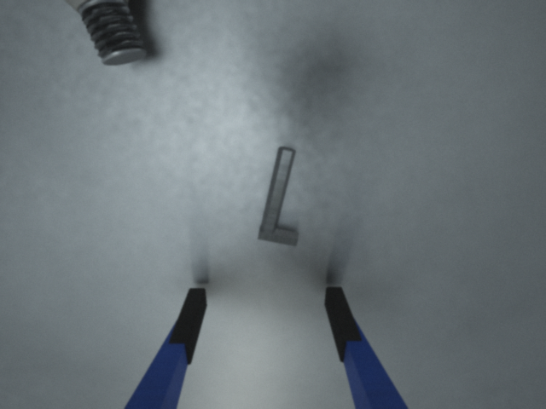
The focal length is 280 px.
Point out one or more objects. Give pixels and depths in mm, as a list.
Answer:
- hex key (277,200): 113 mm

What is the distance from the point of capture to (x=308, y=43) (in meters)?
0.098

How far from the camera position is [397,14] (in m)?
0.096

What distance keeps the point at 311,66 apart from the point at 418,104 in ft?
0.143

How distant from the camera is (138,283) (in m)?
0.134

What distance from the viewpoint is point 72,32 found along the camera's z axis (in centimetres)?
9.6

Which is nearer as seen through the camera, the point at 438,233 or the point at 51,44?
the point at 51,44

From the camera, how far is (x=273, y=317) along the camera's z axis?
0.468 ft

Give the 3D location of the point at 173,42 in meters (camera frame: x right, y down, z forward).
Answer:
(-0.035, -0.057, 0.098)

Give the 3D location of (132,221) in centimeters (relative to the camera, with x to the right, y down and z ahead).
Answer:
(-6.2, 0.8, 12.2)

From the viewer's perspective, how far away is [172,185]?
116 millimetres

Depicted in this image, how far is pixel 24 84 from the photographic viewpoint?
0.102 metres

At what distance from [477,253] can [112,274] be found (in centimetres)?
17.3

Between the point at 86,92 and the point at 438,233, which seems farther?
the point at 438,233

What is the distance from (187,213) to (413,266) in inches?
4.27

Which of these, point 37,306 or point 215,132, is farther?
point 37,306

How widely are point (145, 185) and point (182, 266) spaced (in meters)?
0.041

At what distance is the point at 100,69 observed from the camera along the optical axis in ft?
0.329
